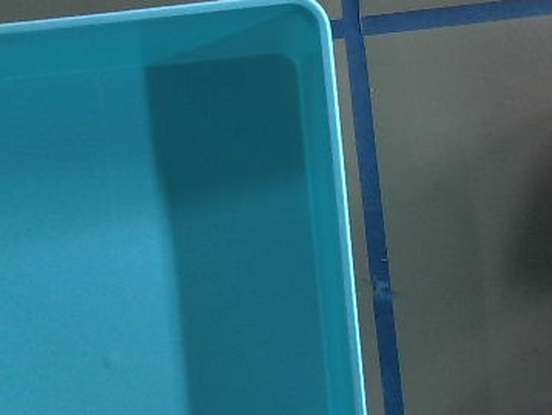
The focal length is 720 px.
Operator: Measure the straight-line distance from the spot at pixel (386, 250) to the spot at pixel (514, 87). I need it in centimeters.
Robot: 10.7 centimeters.
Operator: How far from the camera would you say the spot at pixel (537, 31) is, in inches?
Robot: 14.3 inches.
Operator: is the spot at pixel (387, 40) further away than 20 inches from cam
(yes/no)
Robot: No.
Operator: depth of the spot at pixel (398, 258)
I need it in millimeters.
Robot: 376 millimeters.
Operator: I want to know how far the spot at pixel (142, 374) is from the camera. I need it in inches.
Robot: 15.0 inches.
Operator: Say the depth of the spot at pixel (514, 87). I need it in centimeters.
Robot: 36.6 centimeters.
